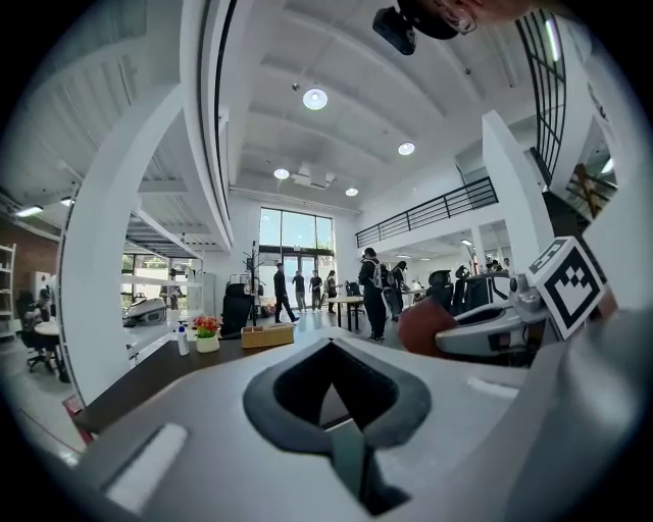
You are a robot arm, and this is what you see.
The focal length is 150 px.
distance from camera to the spot at x=322, y=303? No need to be exact.
Answer: The spot at x=322, y=303 sits about 20 feet away.
distance from camera to the spot at x=380, y=166? No need to be exact.
Answer: The spot at x=380, y=166 sits about 16 feet away.
distance from camera to the spot at x=249, y=307? No need to be exact.
Answer: The spot at x=249, y=307 sits about 5 feet away.
